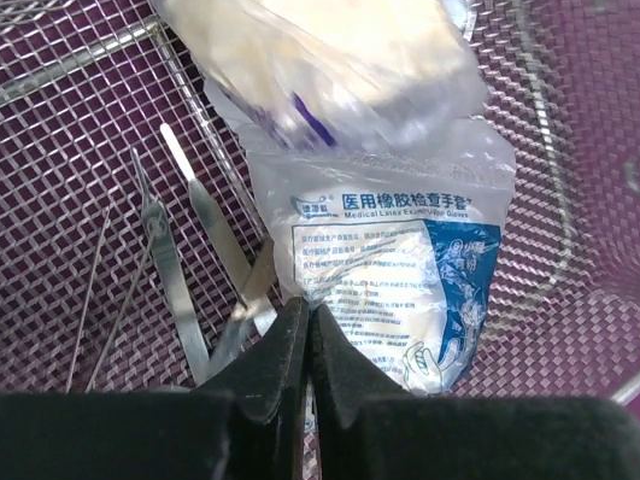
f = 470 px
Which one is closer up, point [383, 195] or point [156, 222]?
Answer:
Point [383, 195].
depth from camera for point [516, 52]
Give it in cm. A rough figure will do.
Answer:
23 centimeters.
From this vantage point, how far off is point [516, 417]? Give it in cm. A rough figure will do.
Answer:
3 centimeters.
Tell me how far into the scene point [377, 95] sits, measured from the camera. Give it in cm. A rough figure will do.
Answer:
15 centimeters.
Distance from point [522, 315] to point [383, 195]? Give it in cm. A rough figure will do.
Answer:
18 centimeters.
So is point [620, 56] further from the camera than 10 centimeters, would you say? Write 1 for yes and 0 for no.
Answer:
1
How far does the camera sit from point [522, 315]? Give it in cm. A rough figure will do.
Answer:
27 centimeters.
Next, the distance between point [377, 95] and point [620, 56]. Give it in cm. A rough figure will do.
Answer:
13 centimeters.
